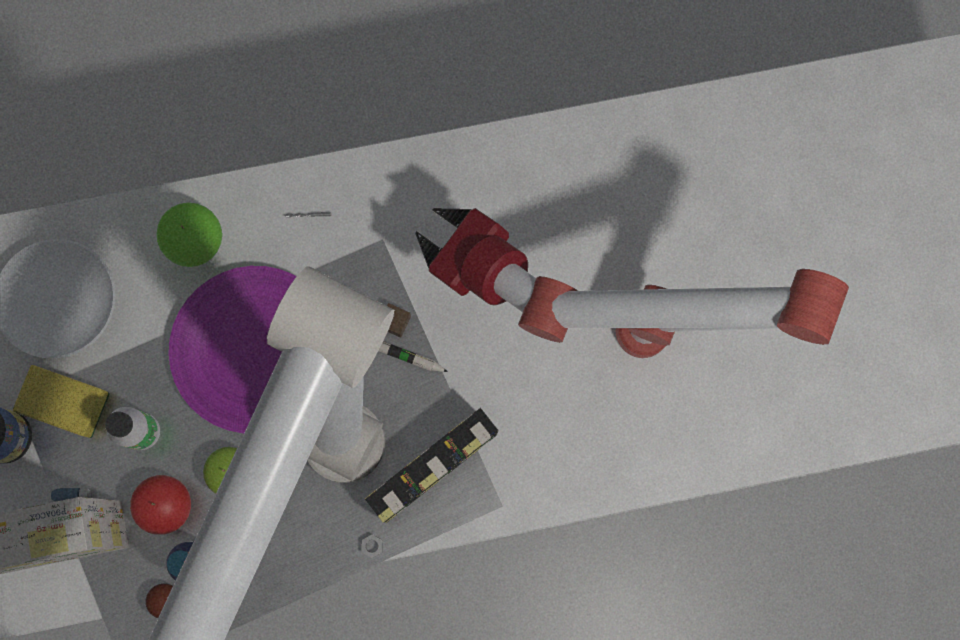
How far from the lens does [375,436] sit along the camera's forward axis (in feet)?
5.08

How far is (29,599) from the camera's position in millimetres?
1643

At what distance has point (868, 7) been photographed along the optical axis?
2.57m

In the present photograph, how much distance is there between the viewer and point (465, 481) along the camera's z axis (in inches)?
65.85

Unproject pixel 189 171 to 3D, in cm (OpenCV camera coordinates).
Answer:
(-55.2, -28.2, 249.3)

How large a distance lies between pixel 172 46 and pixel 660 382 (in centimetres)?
132.3

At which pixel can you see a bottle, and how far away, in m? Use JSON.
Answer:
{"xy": [132, 428], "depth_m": 1.573}

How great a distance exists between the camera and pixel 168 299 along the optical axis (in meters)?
1.71

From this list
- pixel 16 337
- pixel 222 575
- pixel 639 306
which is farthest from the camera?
pixel 16 337

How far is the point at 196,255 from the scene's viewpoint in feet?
5.43

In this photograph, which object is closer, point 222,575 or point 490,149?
point 222,575

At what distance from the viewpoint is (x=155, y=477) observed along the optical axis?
1.62m

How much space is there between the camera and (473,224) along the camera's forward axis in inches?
59.71

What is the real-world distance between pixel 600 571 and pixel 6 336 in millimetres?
1176

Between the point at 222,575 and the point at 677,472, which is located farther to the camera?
the point at 677,472

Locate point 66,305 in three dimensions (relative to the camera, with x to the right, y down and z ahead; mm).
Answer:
(-535, -19, 1699)

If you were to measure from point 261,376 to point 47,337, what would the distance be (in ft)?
0.92

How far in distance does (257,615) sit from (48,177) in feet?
3.90

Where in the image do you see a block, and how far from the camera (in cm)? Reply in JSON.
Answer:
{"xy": [398, 321], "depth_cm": 167.3}
